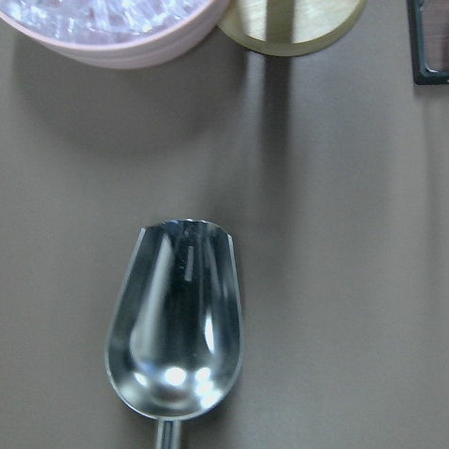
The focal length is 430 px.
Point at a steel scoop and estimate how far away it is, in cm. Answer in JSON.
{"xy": [173, 348], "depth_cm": 31.9}
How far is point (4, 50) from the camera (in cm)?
37.6
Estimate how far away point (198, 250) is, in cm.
34.0
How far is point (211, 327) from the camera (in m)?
0.33
